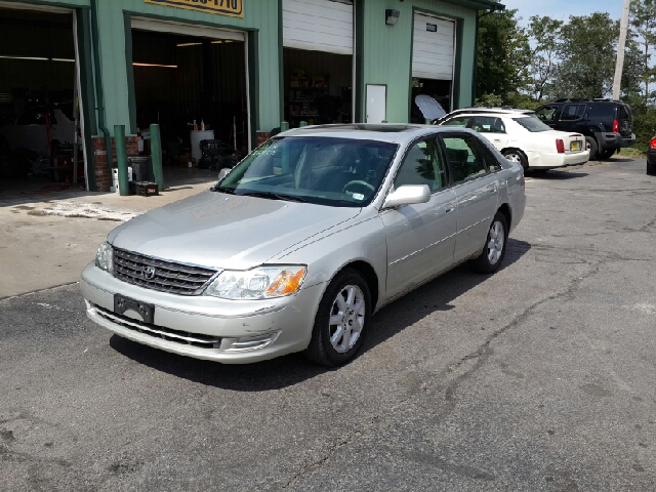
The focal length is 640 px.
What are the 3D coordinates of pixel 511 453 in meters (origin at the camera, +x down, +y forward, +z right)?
(1.09, 3.35, 0.96)

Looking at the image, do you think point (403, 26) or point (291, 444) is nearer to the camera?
point (291, 444)

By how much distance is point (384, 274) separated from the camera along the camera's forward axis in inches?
185

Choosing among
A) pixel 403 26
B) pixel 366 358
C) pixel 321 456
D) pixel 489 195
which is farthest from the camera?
pixel 403 26

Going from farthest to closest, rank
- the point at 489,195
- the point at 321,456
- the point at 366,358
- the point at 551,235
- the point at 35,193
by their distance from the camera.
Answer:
the point at 35,193, the point at 551,235, the point at 489,195, the point at 366,358, the point at 321,456

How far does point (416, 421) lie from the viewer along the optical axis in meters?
3.68

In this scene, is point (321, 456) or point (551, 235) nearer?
point (321, 456)

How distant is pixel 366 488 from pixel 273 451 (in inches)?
22.4

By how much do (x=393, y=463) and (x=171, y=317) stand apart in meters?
1.55

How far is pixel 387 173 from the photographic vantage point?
16.3 feet

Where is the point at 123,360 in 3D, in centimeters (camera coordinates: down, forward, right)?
(80, 446, -143)

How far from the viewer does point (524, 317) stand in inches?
216

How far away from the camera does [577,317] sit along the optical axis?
18.0ft

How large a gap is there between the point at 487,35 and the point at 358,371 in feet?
90.3

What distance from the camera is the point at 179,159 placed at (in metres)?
17.4

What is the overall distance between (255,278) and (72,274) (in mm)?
3547

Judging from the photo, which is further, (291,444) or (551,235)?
(551,235)

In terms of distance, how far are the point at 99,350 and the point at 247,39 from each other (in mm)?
10526

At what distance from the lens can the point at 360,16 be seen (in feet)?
54.4

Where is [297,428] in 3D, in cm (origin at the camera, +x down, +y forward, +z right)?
(103, 358, -17)

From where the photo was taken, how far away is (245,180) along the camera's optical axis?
5430mm

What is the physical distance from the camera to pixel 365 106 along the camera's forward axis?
17.2 meters

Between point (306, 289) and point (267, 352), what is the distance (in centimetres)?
45
